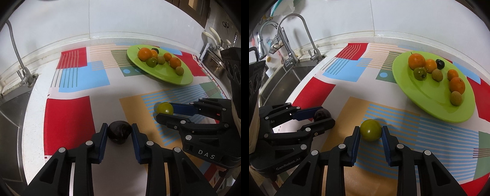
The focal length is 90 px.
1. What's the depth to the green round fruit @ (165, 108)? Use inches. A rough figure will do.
5 inches or so.
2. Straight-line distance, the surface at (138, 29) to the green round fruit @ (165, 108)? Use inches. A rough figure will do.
Somewhere around 12 inches.
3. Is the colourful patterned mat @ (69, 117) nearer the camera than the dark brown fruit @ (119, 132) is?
no
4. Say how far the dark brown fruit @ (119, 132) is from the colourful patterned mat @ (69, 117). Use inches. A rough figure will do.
3 inches or so.
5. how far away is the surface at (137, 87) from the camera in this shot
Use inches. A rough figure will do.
It's about 7 inches away.
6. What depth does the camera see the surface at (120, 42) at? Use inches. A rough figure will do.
Depth: 11 inches.
